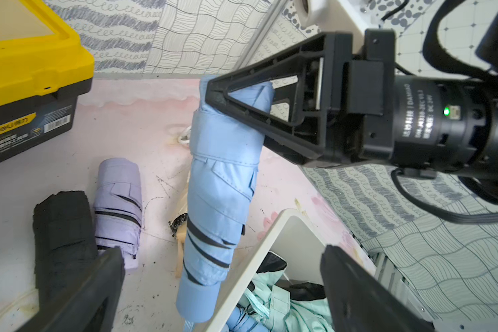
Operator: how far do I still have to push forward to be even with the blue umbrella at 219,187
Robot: For the fingertips to be even with the blue umbrella at 219,187, the arm must advance 5.8 cm.
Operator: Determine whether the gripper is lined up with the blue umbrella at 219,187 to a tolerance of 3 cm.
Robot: yes
